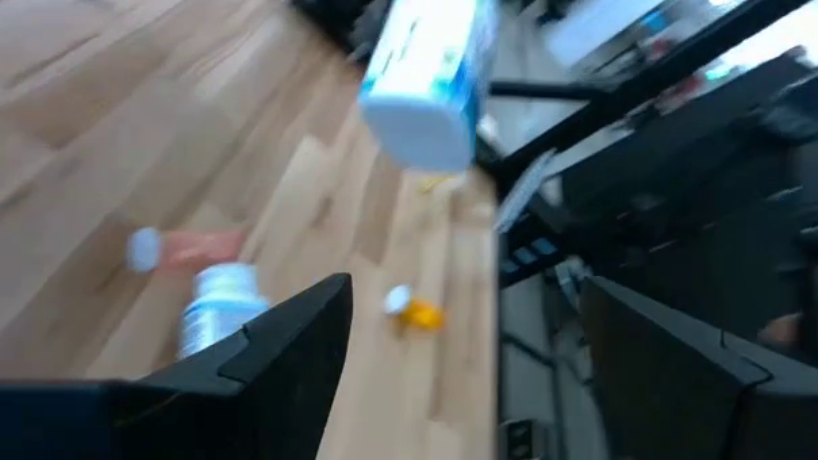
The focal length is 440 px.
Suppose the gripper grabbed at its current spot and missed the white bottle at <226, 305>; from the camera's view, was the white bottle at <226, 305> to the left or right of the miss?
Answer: left
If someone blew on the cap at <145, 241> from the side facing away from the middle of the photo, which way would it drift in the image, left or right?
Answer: right
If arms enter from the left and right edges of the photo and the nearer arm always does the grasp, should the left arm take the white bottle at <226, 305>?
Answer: yes
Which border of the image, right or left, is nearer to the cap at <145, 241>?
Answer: left
